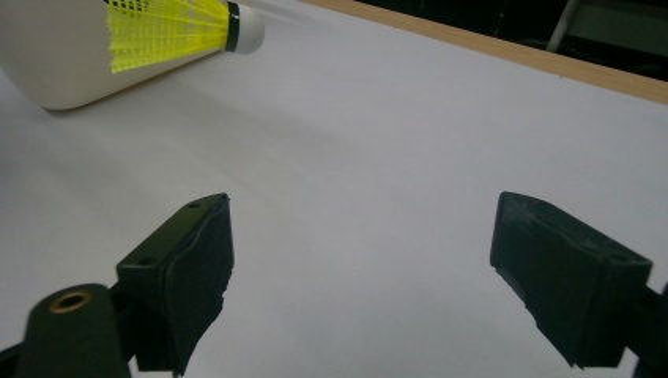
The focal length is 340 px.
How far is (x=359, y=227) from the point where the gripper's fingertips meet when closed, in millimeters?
109

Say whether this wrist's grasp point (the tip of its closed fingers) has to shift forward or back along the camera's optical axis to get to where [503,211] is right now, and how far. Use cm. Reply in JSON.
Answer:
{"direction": "back", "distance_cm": 2.0}

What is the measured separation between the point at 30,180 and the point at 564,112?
439mm

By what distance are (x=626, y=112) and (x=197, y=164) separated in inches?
14.63

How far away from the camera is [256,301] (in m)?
0.19

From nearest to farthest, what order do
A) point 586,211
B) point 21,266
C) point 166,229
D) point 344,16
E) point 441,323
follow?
point 166,229, point 441,323, point 21,266, point 586,211, point 344,16

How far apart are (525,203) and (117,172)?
0.27 meters

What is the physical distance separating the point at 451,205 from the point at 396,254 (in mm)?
56

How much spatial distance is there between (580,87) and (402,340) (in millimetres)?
318

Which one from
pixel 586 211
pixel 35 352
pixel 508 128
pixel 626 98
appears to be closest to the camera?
pixel 35 352

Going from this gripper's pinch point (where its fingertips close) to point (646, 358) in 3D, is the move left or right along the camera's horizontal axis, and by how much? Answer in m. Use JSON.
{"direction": "right", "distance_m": 0.049}

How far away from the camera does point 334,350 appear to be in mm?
168

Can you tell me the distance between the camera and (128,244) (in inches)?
8.34

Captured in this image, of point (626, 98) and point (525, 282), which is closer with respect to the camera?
point (525, 282)

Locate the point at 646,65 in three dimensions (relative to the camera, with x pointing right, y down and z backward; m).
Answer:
(1.218, -0.480, -1.325)

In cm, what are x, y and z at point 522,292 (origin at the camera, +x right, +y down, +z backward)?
(4.7, 2.6, -8.6)

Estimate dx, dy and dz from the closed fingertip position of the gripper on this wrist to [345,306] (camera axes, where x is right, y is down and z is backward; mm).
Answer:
(-2, 57, -71)

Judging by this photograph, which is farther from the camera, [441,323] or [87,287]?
[441,323]

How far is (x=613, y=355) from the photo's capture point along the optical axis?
69mm

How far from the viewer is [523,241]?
0.278ft

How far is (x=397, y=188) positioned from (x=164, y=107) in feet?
0.74

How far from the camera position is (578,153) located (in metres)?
0.27

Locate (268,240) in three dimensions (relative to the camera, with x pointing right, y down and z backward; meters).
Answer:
(-0.040, 0.032, -0.214)

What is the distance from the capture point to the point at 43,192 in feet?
0.80

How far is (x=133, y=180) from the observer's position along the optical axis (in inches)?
9.87

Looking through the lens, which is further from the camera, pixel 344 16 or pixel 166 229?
pixel 344 16

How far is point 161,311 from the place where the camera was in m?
0.06
